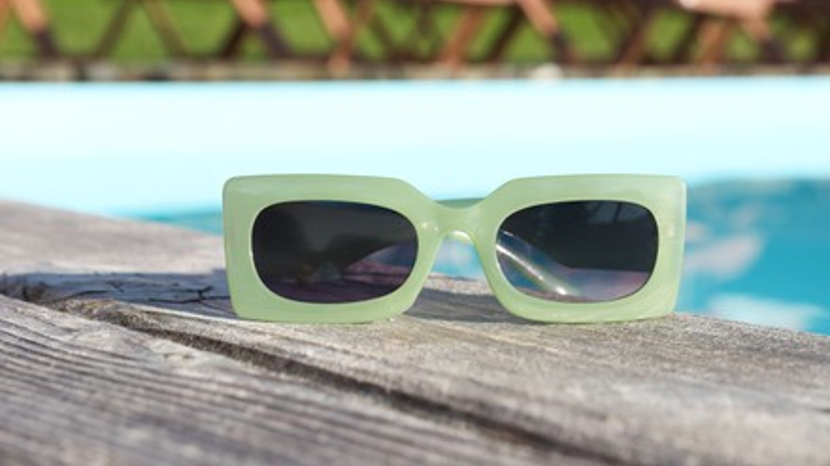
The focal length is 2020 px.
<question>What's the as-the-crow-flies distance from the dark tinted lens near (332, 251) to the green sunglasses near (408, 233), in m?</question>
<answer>about 0.025 meters</answer>
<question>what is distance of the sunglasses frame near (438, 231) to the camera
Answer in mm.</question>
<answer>about 637 millimeters</answer>
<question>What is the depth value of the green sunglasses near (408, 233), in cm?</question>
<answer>about 63.7 centimeters</answer>
